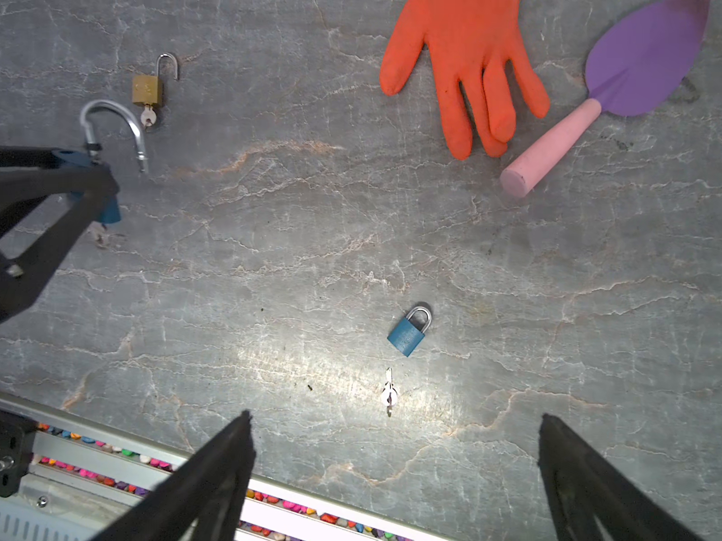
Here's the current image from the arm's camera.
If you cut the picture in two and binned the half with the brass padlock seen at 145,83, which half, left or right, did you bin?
left
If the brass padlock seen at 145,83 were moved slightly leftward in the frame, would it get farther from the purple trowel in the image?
yes
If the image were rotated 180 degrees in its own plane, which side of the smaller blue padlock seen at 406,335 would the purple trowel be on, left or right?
left
